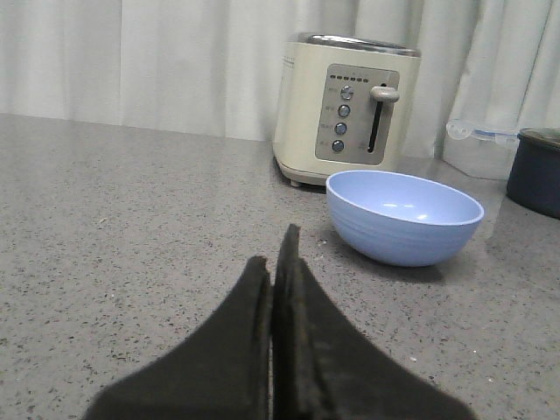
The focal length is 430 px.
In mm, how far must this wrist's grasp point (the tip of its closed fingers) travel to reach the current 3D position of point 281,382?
31

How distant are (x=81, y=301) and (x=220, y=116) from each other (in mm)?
521

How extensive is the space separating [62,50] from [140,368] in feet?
2.075

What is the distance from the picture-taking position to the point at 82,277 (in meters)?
0.298

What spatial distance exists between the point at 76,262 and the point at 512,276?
0.354 m

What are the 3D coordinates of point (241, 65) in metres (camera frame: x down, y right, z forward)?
(-0.214, -0.066, 0.730)

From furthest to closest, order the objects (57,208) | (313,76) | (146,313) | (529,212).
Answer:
(529,212) → (313,76) → (57,208) → (146,313)

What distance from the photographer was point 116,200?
0.434 metres

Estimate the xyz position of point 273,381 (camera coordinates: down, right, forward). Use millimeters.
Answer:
(42, -2, 97)

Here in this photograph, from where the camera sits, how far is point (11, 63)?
699 mm

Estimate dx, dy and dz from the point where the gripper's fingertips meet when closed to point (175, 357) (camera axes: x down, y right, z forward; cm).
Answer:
(-0.8, -1.5, -5.1)

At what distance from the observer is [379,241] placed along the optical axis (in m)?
0.334

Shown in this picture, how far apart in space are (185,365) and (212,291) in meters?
0.244

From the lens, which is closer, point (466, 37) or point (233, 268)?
point (233, 268)

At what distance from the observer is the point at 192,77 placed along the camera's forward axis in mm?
728

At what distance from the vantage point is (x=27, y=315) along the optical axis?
0.255 metres

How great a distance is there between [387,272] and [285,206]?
0.153m

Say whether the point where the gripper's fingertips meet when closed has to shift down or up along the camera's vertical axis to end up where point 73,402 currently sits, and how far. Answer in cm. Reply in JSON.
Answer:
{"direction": "down", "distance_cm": 6.4}

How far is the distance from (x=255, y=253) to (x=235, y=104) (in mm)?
442

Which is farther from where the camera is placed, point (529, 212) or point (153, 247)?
point (529, 212)

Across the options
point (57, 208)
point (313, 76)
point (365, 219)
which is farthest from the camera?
point (313, 76)

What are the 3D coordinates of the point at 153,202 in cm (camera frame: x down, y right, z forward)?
(1.0, -12.9, 44.0)

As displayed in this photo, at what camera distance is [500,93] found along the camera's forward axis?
0.786 metres

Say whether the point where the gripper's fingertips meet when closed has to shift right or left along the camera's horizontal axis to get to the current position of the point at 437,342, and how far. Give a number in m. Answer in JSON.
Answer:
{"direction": "right", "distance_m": 0.100}

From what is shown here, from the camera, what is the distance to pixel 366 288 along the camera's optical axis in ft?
1.082

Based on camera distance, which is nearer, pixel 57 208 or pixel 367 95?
pixel 57 208

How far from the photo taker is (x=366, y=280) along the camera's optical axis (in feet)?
1.120
